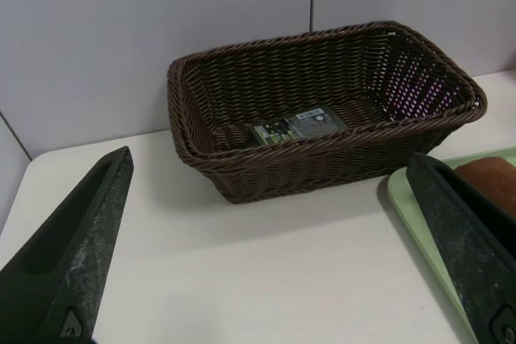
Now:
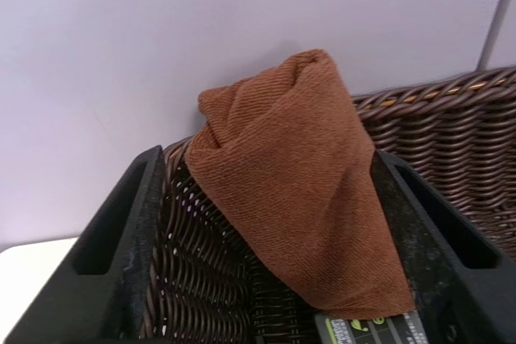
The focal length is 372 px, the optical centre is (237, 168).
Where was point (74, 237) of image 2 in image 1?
[94, 143]
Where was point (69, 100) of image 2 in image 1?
[129, 31]
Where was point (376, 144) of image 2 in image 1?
[271, 62]
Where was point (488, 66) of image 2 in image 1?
[314, 30]
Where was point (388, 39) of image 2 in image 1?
[272, 13]
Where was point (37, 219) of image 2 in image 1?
[77, 121]
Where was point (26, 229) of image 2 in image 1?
[66, 131]
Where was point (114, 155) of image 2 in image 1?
[141, 70]
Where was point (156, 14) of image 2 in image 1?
out of view
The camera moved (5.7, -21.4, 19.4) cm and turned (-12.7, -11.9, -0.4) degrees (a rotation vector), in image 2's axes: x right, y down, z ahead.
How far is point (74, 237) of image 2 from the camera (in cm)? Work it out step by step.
Match in image 1: (94, 143)
Lens distortion: small
Without the rotation = (94, 143) rotated by (12.7, 11.9, 0.4) degrees = (174, 60)
Shift in y = 60 - 237 = -177 px
Pixels from centre = 60 - 168 = -108 px
Depth = (focal length * move down - pixels from centre * move ahead) / shift = (372 * (-21.4) - (-108) * 19.4) / (-177) = (-7960.8 - (-2095.2)) / (-177) = -5865.6 / (-177) = 33.1 cm
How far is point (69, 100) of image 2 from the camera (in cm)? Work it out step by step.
Match in image 1: (129, 31)
Lens distortion: small
Without the rotation = (129, 31) rotated by (12.7, 11.9, 0.4) degrees = (203, -66)
Shift in y = -66 - 100 = -166 px
Pixels from centre = -66 - 168 = -234 px
Depth = (focal length * move down - pixels from centre * move ahead) / shift = (372 * (-21.4) - (-234) * 19.4) / (-166) = (-7960.8 - (-4539.6)) / (-166) = -3421.2 / (-166) = 20.6 cm
